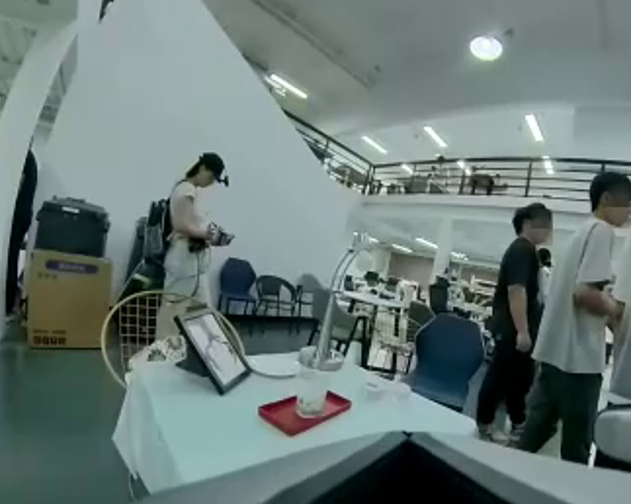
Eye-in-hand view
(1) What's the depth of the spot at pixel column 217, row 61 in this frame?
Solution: ~10.3 feet
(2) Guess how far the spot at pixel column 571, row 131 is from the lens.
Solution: ~11.3 feet
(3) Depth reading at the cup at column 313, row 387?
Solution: ~1.9 feet
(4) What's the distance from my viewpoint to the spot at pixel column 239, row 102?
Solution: ~11.0 feet
